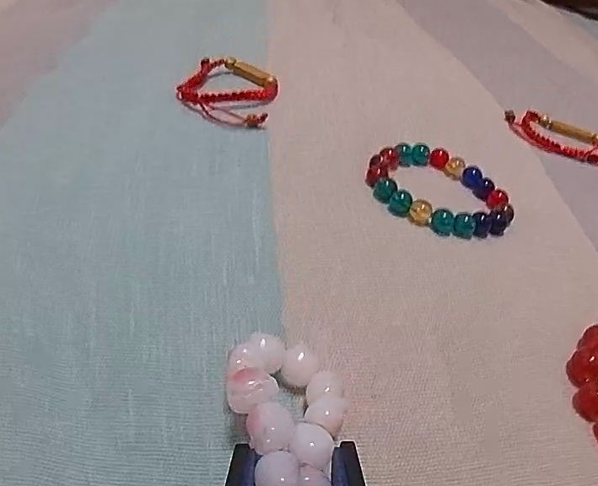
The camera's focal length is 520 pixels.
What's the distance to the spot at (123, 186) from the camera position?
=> ~215 millimetres
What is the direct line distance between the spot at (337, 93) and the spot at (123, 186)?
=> ~144 millimetres
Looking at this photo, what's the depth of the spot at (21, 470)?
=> ~123 millimetres
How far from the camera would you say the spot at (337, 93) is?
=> ~300 millimetres
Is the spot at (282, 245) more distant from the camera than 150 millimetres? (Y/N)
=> Y
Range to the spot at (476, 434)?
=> ~144 millimetres
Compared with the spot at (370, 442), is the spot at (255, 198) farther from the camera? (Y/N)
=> Y
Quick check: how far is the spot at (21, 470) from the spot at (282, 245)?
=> ~120 millimetres
